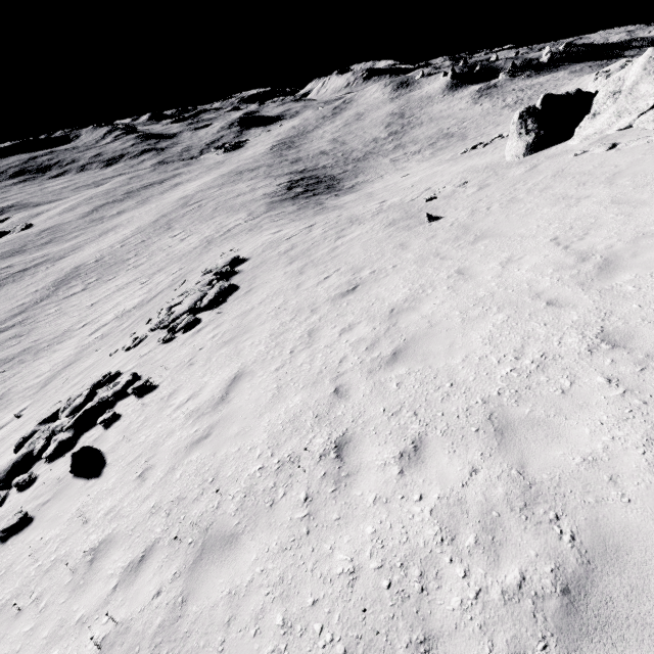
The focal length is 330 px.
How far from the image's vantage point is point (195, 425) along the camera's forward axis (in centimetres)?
712

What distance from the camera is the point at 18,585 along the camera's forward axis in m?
5.38

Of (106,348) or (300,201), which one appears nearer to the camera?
(106,348)

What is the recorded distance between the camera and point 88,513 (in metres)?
6.17

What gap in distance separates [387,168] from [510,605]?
51.8 meters

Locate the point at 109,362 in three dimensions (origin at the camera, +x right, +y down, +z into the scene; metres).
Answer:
(-10.49, 1.70, 15.80)

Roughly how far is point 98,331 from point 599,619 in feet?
88.2

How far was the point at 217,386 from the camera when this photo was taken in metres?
8.22

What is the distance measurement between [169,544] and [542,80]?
101990mm

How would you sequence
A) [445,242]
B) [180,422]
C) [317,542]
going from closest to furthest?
1. [317,542]
2. [180,422]
3. [445,242]

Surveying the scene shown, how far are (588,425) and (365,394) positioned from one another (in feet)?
10.1

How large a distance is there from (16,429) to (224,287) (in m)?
11.1

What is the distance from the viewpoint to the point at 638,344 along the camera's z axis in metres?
4.43

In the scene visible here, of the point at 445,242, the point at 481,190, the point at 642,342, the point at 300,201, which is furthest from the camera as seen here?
the point at 300,201

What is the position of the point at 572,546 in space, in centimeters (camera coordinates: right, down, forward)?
(221, 197, 295)

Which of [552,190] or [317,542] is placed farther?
[552,190]

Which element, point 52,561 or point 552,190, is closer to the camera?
point 52,561

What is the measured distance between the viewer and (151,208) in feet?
201

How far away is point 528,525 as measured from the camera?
126 inches

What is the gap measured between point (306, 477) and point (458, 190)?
17.0m

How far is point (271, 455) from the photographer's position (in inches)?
211

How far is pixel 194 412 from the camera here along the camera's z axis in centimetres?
763

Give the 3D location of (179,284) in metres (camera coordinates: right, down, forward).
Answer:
(-10.39, -2.98, 23.00)
